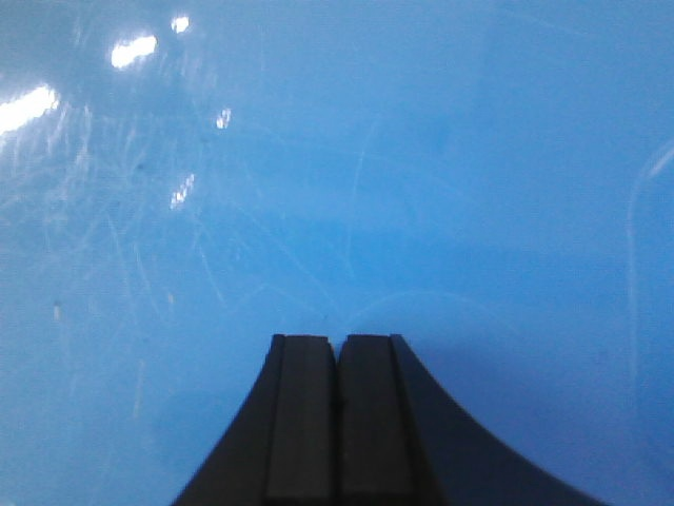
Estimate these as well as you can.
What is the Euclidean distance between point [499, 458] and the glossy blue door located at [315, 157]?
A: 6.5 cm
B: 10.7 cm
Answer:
B: 10.7 cm
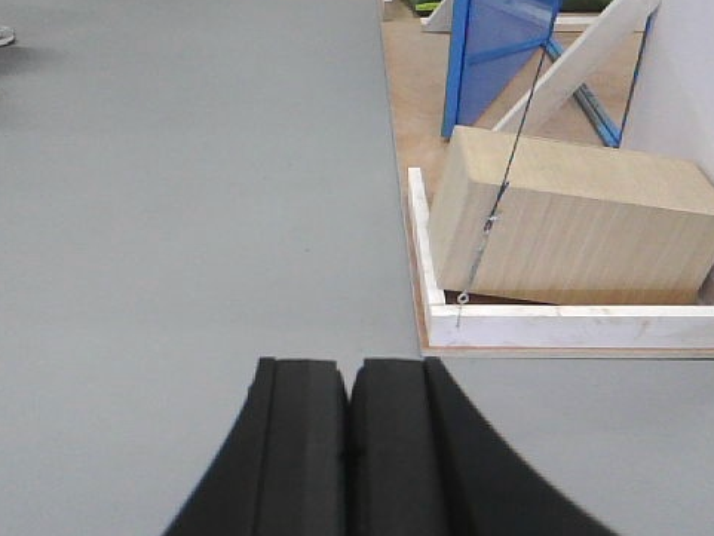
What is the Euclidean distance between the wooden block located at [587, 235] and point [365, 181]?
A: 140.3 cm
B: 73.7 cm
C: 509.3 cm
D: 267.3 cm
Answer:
B: 73.7 cm
